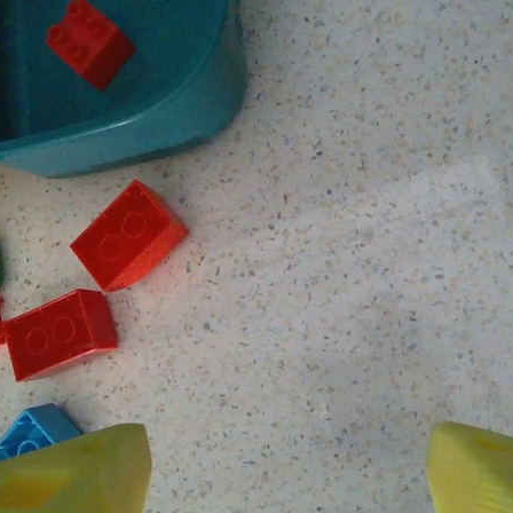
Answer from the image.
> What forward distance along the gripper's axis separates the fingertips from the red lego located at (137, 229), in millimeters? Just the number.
135
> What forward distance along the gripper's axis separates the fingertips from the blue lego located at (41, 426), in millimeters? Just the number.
92
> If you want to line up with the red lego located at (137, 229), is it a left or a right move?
left
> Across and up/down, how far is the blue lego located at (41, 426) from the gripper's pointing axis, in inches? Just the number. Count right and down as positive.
-4.6, 3.4
